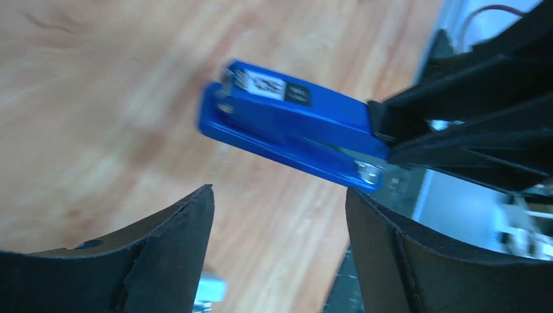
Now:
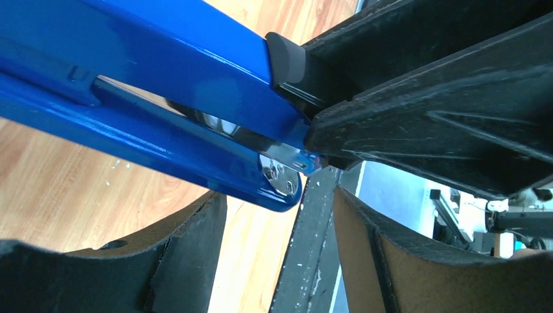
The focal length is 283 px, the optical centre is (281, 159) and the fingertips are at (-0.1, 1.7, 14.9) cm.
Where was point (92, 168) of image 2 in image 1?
[204, 155]
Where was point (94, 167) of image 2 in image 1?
[206, 154]
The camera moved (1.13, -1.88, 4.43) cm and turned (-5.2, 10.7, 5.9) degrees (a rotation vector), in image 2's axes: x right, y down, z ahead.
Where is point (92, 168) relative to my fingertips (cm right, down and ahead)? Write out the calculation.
In image 1: (204, 155)
Lens distortion: small
Without the rotation = (204, 155) rotated by (5.2, -10.7, -5.9) degrees = (142, 139)
Disparity in x = 142 − 92 = 50 px
Pixels from centre = 142 − 281 = -139 px
Depth = (focal length × move right − pixels from centre × move ahead) / disparity = (283 × 1.13 − (-139) × 4.43) / 50 = (319.79 − (-615.77)) / 50 = 935.56 / 50 = 18.7 cm
Right of the camera ≈ -12.7 cm
Down from the camera ≈ 0.6 cm
From the fingertips = (right, down, depth) − fingertips = (-12.7, 0.6, 18.7) − (-0.1, 1.7, 14.9) = (-12.6, -1.1, 3.8) cm
Between the fingers? no
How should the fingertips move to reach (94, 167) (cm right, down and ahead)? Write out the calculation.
In image 1: (206, 154)
Lens distortion: small
Without the rotation = (206, 154) rotated by (5.2, -10.7, -5.9) degrees = (144, 138)
Disparity in x = 144 − 94 = 50 px
Pixels from centre = 144 − 281 = -137 px
Depth = (focal length × move right − pixels from centre × move ahead) / disparity = (283 × 1.13 − (-137) × 4.43) / 50 = (319.79 − (-606.91)) / 50 = 926.7 / 50 = 18.5 cm
Right of the camera ≈ -12.4 cm
Down from the camera ≈ 0.6 cm
From the fingertips = (right, down, depth) − fingertips = (-12.4, 0.6, 18.5) − (-0.1, 1.7, 14.9) = (-12.3, -1.1, 3.6) cm
Between the fingers? no
